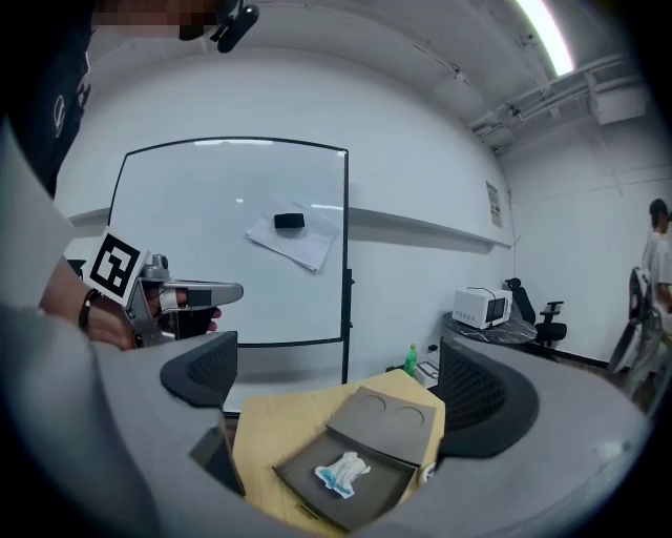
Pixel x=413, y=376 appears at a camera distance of 76.8 cm.
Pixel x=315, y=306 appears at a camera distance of 64.9 cm.
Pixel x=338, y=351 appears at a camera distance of 100.7 cm.
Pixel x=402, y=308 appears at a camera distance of 116.5 cm.
